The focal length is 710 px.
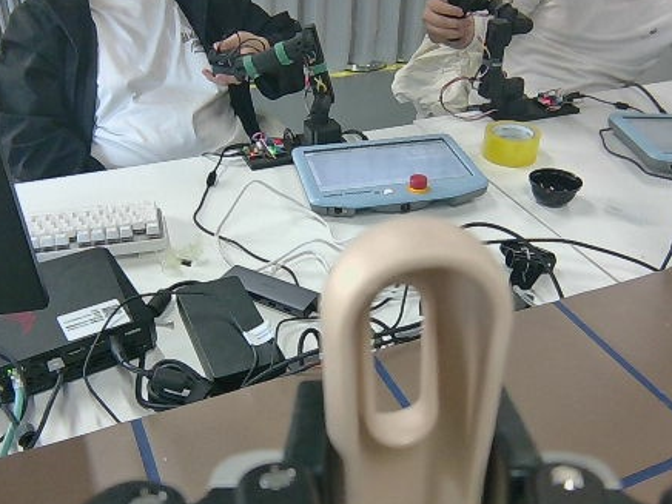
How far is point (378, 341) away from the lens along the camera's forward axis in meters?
0.805

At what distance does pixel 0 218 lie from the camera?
63.4cm

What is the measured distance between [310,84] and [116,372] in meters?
0.789

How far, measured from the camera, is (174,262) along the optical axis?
1042mm

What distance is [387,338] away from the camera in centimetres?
83.2

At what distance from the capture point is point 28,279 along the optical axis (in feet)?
2.214

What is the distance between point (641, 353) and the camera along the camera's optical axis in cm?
81.8

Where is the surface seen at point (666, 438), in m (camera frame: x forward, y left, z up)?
(0.703, -0.330, -0.187)

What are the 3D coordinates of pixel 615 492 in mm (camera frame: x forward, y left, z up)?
(108, -43, -37)

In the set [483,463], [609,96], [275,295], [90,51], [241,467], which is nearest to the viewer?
[241,467]

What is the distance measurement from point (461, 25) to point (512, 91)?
195 millimetres

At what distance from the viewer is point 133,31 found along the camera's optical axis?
1670mm

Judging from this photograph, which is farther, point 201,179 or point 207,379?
point 201,179

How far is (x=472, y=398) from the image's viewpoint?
0.134 meters

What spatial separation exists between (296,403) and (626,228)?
3.747 ft

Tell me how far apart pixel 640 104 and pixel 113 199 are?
1.293 metres

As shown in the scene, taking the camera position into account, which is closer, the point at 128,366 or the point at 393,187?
the point at 128,366

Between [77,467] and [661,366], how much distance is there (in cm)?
62.8

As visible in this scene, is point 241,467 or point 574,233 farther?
point 574,233

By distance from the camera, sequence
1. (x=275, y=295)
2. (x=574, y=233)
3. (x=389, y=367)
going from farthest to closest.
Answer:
1. (x=574, y=233)
2. (x=275, y=295)
3. (x=389, y=367)

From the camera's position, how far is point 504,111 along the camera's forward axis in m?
1.613

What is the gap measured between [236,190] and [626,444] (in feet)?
2.638

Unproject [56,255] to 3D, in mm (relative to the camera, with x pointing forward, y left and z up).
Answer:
(1039, 405, -5)
